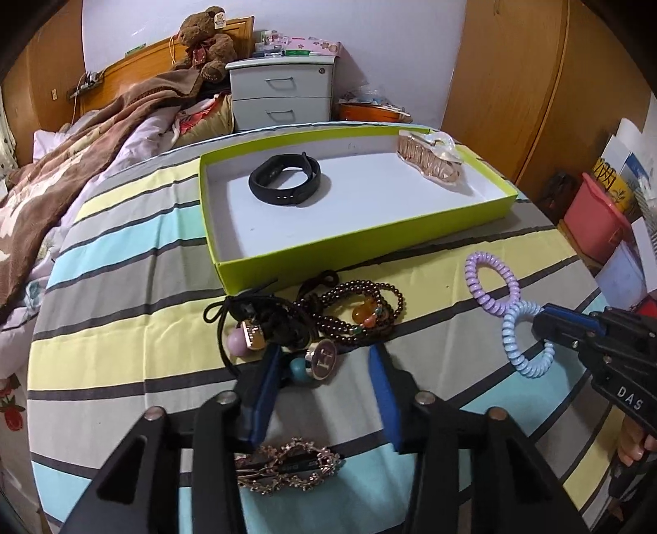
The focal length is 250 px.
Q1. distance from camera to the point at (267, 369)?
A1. From the lens, the point at (267, 369) is about 8.8 cm away.

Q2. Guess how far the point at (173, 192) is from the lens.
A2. The point at (173, 192) appears at a camera distance of 20.9 cm.

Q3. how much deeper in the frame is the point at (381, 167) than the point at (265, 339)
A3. From the viewpoint, the point at (381, 167) is farther than the point at (265, 339) by approximately 13.4 cm.

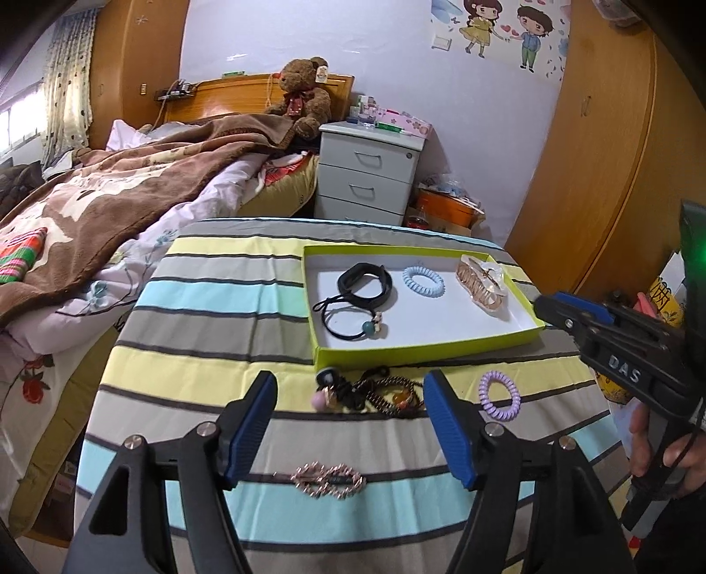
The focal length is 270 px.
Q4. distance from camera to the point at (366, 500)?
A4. From the lens, the point at (366, 500) is about 15.2 cm away.

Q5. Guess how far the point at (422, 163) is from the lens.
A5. The point at (422, 163) appears at a camera distance of 126.6 cm.

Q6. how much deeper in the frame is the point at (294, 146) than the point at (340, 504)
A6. From the viewpoint, the point at (294, 146) is farther than the point at (340, 504) by approximately 85.9 cm.

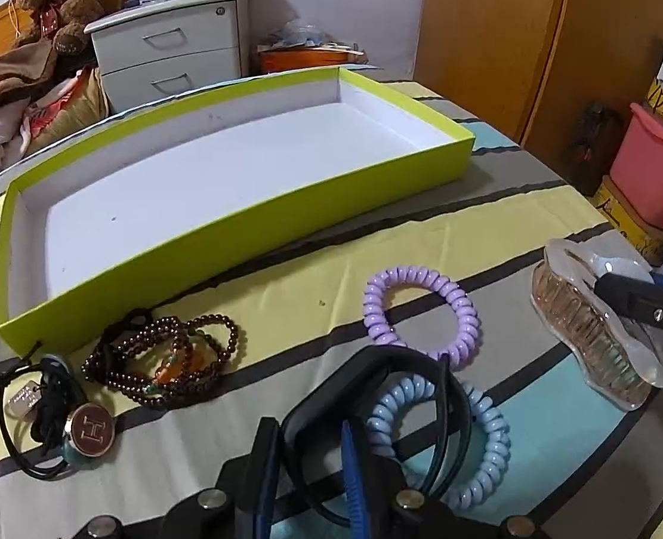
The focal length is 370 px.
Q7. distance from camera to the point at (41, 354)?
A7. From the lens, the point at (41, 354) is about 11.5 cm away.

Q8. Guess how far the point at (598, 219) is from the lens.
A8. The point at (598, 219) appears at a camera distance of 22.8 cm.

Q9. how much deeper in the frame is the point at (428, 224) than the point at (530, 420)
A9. From the viewpoint, the point at (428, 224) is farther than the point at (530, 420) by approximately 7.3 cm.

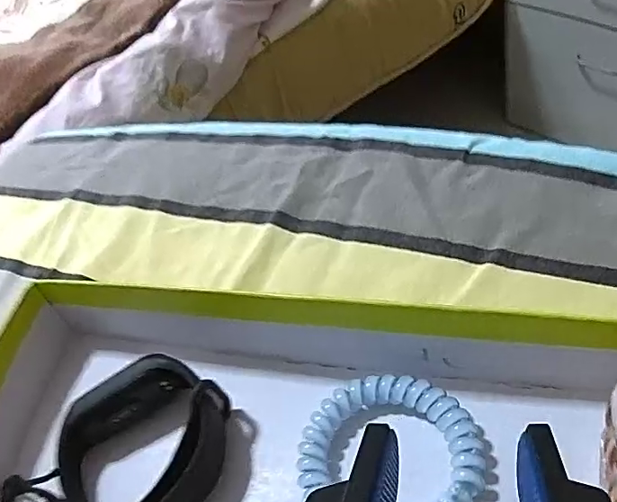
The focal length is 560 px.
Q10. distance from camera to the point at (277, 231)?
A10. From the lens, the point at (277, 231) is about 22.9 cm away.

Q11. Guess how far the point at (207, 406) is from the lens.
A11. The point at (207, 406) appears at a camera distance of 16.0 cm.

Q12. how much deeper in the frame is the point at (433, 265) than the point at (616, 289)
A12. From the viewpoint, the point at (433, 265) is farther than the point at (616, 289) by approximately 2.9 cm.

